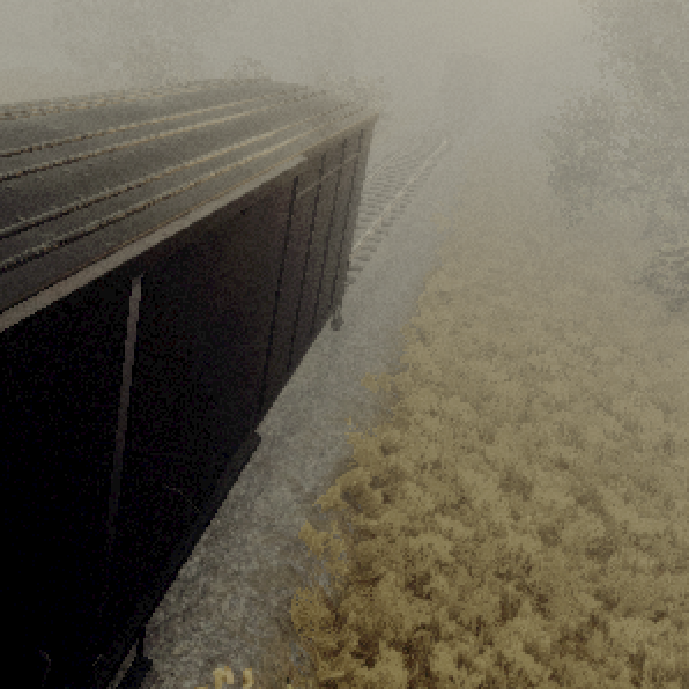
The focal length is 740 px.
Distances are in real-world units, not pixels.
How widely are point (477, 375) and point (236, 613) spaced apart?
8708mm

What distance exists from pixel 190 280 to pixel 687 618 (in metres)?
8.44

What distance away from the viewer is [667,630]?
425 inches

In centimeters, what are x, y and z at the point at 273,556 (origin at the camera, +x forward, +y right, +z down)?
(975, -93, 253)

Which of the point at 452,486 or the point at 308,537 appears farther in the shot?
the point at 452,486

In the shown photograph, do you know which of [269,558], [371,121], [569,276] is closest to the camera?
[269,558]

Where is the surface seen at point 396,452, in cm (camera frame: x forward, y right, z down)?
(1334, 81, 171)

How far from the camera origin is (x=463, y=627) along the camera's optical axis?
32.1ft

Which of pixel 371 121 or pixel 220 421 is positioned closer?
pixel 220 421

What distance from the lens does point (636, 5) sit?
24.8 meters

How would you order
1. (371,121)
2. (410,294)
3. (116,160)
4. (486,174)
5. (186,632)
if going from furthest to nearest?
(486,174) > (410,294) > (371,121) > (186,632) > (116,160)

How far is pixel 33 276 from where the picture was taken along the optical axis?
3634 millimetres

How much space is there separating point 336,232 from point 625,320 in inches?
466

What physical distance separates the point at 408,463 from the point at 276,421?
2.17 metres

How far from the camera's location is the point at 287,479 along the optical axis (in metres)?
11.2

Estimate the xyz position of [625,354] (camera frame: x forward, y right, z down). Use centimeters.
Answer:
(1812, 623, 5)

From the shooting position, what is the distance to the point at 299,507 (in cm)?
1071

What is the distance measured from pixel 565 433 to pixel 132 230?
11910 mm

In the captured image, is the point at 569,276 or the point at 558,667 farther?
the point at 569,276

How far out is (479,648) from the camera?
983 cm
